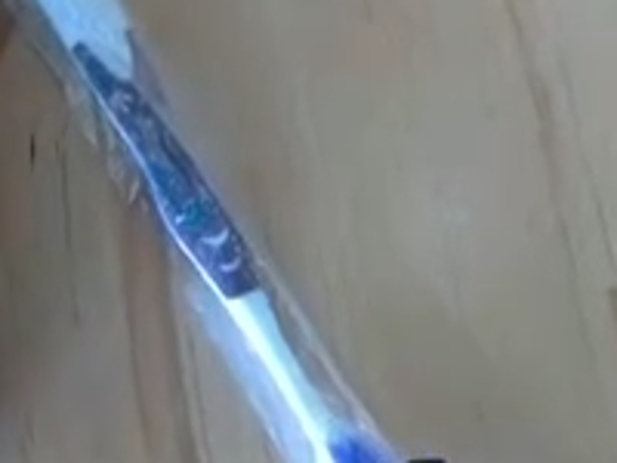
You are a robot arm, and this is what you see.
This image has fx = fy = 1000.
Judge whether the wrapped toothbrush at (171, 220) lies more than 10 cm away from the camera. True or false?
true
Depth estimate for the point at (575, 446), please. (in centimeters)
18.2 cm
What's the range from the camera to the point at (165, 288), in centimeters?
21.3 cm
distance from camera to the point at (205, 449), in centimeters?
20.1 cm
